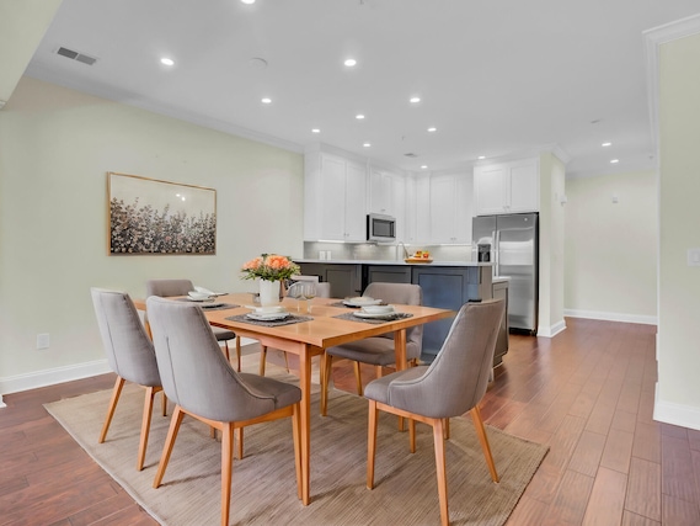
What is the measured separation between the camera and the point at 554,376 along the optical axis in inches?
142

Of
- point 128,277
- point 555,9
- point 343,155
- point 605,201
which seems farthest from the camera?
point 605,201

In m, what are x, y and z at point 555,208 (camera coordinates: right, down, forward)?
(2.92, -0.77, 5.66)

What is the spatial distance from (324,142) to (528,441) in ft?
13.5

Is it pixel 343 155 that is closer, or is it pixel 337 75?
pixel 337 75

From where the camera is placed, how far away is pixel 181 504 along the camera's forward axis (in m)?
1.65

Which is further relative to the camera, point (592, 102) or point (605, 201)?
point (605, 201)

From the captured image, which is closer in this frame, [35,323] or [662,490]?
[662,490]

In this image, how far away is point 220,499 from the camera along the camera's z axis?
167 centimetres

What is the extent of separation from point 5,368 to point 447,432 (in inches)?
130

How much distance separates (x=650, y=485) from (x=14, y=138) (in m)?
4.60

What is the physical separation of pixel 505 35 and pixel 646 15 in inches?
31.4

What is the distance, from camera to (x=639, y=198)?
21.1 feet

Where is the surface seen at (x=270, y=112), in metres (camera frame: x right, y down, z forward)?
(-0.83, -1.56, 3.99)

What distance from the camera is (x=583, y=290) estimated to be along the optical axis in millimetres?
6946

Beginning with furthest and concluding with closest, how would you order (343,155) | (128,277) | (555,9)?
(343,155), (128,277), (555,9)

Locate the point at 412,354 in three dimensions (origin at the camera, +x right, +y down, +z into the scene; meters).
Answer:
(0.40, 0.58, 2.49)

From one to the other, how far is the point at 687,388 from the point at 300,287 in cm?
260

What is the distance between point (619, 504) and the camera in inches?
68.6

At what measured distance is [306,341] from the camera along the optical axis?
156cm

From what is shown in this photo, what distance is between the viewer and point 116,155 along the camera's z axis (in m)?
3.47

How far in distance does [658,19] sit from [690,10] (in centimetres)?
15

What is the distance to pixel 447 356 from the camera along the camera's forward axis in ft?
5.10
